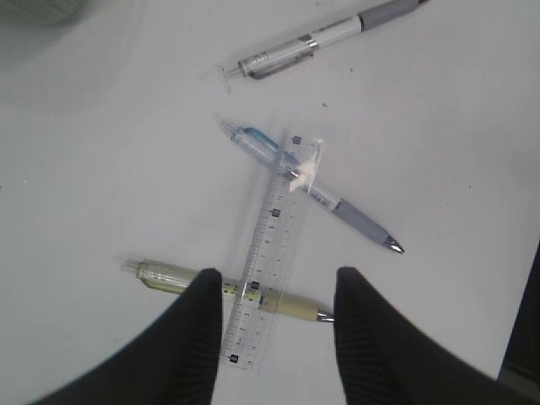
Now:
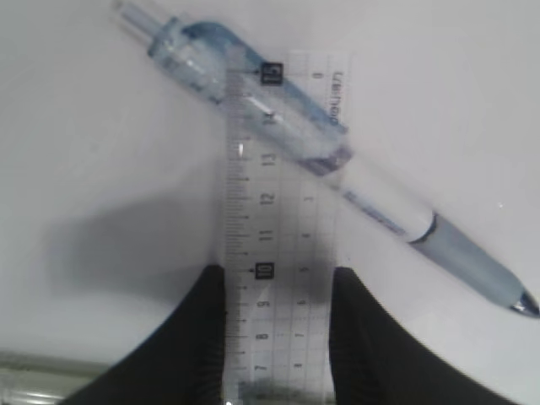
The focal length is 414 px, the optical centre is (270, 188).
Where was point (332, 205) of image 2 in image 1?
[297, 193]
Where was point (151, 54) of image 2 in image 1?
[232, 139]
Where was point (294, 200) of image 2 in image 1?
[282, 190]
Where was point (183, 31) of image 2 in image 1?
[242, 131]
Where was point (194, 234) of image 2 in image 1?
[244, 206]
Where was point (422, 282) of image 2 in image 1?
[342, 232]
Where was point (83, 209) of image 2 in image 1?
[204, 194]
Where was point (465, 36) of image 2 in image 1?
[344, 130]
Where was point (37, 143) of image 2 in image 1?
[191, 169]
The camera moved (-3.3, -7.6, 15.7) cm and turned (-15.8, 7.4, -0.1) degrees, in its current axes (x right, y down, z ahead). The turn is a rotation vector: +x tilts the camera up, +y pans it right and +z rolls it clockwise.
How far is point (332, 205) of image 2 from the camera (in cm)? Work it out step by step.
In image 1: (297, 193)
Lens distortion: small
Without the rotation = (297, 193) rotated by (15.8, -7.4, 0.1) degrees = (243, 76)
Disparity in y = 76 − 205 = -129 px
Pixels from centre = 76 − 188 = -112 px
Depth = (focal length × move down − pixels from centre × move ahead) / disparity = (414 × (-7.6) − (-112) × 15.7) / (-129) = (-3146.4 − (-1758.4)) / (-129) = -1388 / (-129) = 10.8 cm
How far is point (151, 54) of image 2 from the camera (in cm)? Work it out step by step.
In image 1: (232, 139)
Lens distortion: small
Without the rotation = (232, 139) rotated by (15.8, -7.4, 0.1) degrees = (172, 13)
Disparity in y = 13 − 54 = -41 px
Pixels from centre = 13 − 188 = -175 px
Depth = (focal length × move down − pixels from centre × move ahead) / disparity = (414 × (-7.6) − (-175) × 15.7) / (-41) = (-3146.4 − (-2747.5)) / (-41) = -398.9 / (-41) = 9.7 cm
